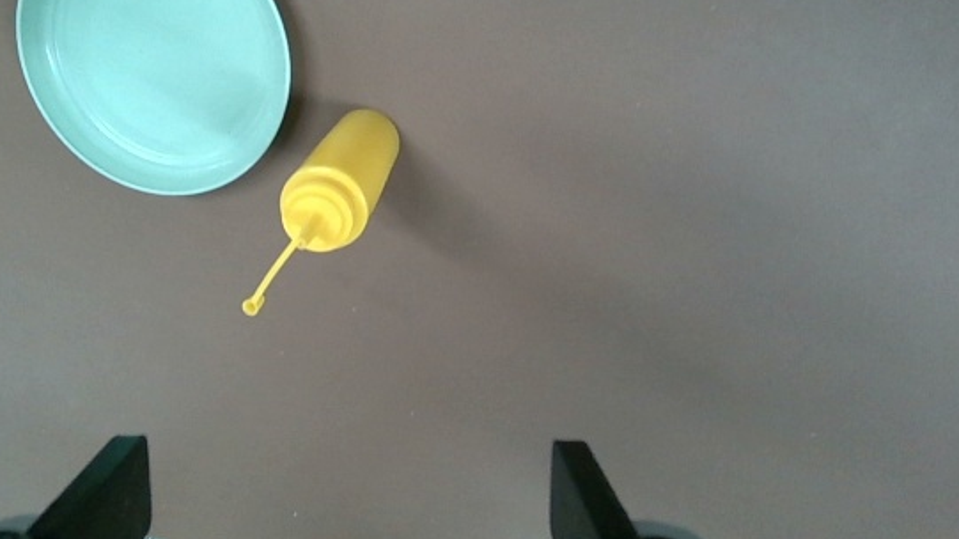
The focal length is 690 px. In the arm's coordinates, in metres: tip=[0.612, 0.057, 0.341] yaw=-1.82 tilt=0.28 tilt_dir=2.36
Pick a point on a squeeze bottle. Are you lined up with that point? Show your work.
Squeeze bottle: pixel (328, 201)
Spot straight below the gripper: (451, 122)
Error right in the picture ≈ -0.054 m
Error up in the picture ≈ -0.008 m
Picture right, in the arm's axes = (cos(yaw), sin(yaw)) = (cos(-1.82), sin(-1.82)) = (-0.247, -0.969)
Picture up, in the arm's axes = (-sin(yaw), cos(yaw)) = (0.969, -0.247)
Move = error right × picture right + error up × picture up = -0.054 × (-0.247, -0.969) + (-0.008) × (0.969, -0.247) = (0.006, 0.054) m
New position = tip + move = (0.612, 0.057) + (0.006, 0.054) = (0.618, 0.111) m
Length of the move = √(0.006² + 0.054²) = 0.054 m
Lined up (within 0.02 m)? 0.054 ≥ 0.02, so no
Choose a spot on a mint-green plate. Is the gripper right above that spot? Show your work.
Mint-green plate: pixel (155, 55)
Spot straight below the gripper: (451, 122)
Error right in the picture ≈ -0.212 m
Error up in the picture ≈ 0.044 m
Picture right, in the arm's axes = (cos(yaw), sin(yaw)) = (cos(-1.82), sin(-1.82)) = (-0.247, -0.969)
Picture up, in the arm's axes = (-sin(yaw), cos(yaw)) = (0.969, -0.247)
Move = error right × picture right + error up × picture up = -0.212 × (-0.247, -0.969) + 0.044 × (0.969, -0.247) = (0.095, 0.195) m
New position = tip + move = (0.612, 0.057) + (0.095, 0.195) = (0.707, 0.252) m
Length of the move = √(0.095² + 0.195²) = 0.217 m
Lined up (within 0.02 m)? 0.217 ≥ 0.02, so no
